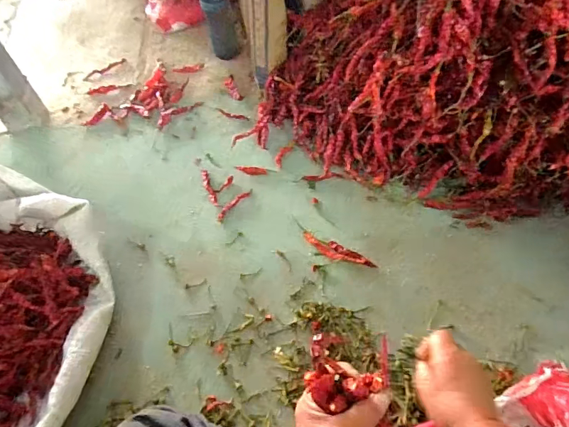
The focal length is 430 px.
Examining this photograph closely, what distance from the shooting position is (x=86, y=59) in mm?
1270

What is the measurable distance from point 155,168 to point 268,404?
54.9 centimetres

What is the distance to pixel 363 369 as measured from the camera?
618 mm

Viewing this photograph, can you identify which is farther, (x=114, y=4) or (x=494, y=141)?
(x=114, y=4)

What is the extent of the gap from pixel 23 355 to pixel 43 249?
0.188 m

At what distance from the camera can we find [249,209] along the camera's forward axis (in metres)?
0.826

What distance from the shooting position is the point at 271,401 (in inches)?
24.46

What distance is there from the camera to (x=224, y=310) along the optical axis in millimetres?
716

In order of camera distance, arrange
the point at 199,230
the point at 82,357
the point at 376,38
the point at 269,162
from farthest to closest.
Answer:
the point at 269,162, the point at 199,230, the point at 376,38, the point at 82,357

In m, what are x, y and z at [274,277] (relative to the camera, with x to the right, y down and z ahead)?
(-0.017, 0.109, 0.739)

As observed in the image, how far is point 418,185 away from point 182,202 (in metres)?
0.455

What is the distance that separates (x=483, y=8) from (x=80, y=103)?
96.8 cm

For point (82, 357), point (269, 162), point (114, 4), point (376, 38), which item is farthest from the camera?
point (114, 4)

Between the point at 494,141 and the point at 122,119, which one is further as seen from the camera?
the point at 122,119

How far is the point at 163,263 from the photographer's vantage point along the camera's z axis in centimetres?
77.8

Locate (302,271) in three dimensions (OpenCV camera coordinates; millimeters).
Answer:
(32, 98, 740)

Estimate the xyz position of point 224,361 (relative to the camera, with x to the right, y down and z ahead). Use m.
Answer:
(-0.092, 0.225, 0.664)

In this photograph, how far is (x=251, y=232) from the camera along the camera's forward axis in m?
0.795

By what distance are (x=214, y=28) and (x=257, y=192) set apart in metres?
0.524

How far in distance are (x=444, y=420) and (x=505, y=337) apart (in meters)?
0.249

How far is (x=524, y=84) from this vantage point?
25.92 inches

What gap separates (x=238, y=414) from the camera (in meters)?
0.616

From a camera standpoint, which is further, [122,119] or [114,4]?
[114,4]
